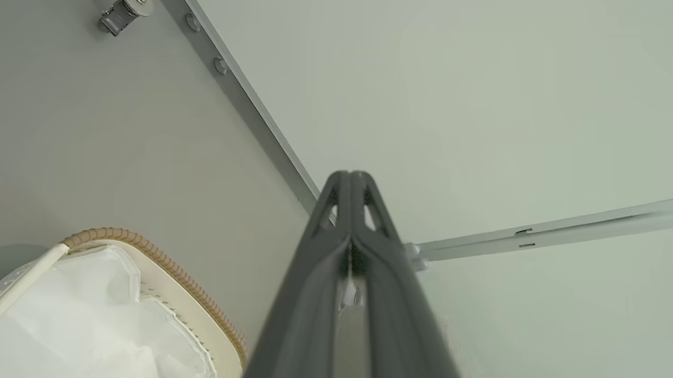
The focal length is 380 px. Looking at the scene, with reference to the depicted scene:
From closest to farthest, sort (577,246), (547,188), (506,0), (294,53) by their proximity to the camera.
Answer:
(506,0)
(294,53)
(547,188)
(577,246)

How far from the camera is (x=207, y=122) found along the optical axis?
0.711 meters

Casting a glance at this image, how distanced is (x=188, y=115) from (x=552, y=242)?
2.690ft

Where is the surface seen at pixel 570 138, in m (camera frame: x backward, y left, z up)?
(-0.660, -0.424, 0.092)

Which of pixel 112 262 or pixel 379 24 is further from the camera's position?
pixel 379 24

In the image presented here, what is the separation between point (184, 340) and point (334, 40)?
1.651 feet

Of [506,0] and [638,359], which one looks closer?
[506,0]

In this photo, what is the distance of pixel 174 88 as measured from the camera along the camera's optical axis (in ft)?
2.148

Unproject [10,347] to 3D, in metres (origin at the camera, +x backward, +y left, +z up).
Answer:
(-0.337, 0.297, -0.145)

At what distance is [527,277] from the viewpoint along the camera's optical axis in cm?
93.7

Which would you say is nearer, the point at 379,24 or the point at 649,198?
the point at 379,24

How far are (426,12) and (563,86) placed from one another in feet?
0.856

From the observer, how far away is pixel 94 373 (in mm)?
411

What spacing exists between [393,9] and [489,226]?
52.8 centimetres

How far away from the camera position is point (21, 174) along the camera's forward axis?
16.75 inches

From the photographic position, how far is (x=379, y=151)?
2.501 feet

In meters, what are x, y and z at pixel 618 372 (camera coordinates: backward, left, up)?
(-1.138, -0.862, -0.562)

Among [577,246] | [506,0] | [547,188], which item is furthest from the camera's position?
[577,246]

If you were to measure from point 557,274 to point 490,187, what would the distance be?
0.333 m

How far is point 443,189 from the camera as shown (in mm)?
797

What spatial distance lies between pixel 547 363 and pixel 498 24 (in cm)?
109.5

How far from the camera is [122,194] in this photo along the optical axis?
1.747 ft

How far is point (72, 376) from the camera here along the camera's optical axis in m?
0.390
